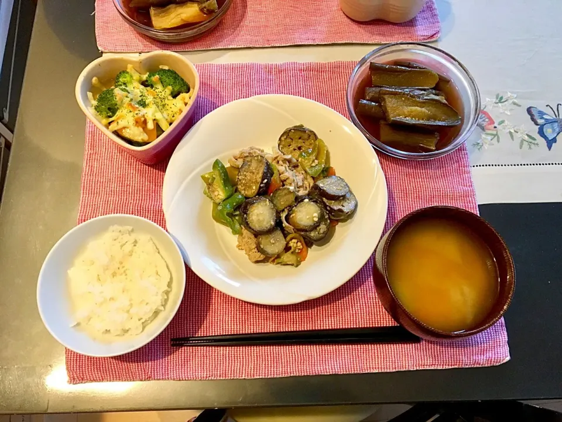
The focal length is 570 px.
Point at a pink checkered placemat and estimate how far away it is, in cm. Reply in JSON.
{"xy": [238, 315], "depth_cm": 51.2}
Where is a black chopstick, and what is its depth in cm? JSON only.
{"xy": [305, 337], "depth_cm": 50.2}
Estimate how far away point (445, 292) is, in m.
0.47
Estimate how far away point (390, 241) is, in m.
0.47
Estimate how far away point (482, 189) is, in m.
0.57
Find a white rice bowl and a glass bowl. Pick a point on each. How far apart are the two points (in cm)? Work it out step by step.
White rice bowl: pixel (117, 294), depth ≈ 48.2 cm
Glass bowl: pixel (436, 65), depth ≈ 59.4 cm
Offset across the image ≈ 37.5 cm
Depth offset = 59.4 - 48.2 = 11.2 cm
Straight-line distance = √(offset across the image² + depth offset²) = √(37.5² + 11.2²) = 39.1 cm
